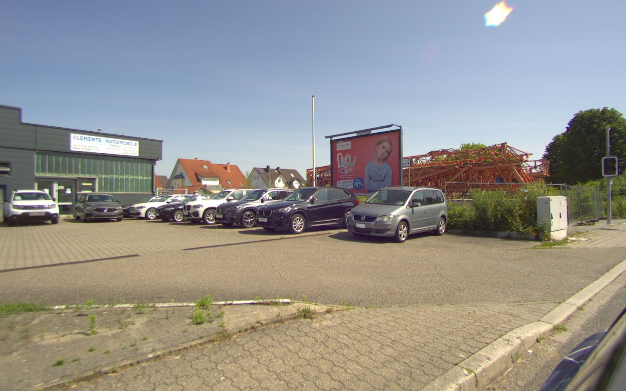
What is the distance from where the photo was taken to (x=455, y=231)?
12.7 metres

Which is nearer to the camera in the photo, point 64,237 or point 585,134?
point 64,237

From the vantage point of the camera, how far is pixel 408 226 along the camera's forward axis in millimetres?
10104

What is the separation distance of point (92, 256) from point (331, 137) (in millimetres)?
11696

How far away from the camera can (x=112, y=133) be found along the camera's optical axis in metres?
22.1

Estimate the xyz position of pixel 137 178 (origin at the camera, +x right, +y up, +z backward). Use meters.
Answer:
(-12.50, 1.14, -23.61)

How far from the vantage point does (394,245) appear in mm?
9148

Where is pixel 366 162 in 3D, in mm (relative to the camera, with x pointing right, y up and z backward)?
(2421, 1458, -15302)

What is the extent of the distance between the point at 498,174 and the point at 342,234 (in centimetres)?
963

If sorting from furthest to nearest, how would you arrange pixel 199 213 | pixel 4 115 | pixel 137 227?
pixel 4 115 > pixel 199 213 > pixel 137 227

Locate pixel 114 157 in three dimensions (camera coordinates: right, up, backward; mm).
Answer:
(-13459, 2493, -22396)

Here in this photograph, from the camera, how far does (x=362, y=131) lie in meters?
15.4

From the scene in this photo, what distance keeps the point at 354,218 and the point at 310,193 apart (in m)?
2.51

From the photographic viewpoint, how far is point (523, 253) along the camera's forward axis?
330 inches

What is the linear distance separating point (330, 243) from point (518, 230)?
6.87 meters

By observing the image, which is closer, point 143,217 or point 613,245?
point 613,245

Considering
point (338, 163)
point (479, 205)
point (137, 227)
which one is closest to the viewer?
point (479, 205)

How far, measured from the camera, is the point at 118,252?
7650 mm

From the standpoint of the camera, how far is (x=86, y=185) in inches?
958

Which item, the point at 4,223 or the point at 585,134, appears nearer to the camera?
the point at 4,223

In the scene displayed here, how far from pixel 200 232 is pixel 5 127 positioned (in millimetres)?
15386

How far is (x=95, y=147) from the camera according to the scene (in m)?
21.3

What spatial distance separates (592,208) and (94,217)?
104ft
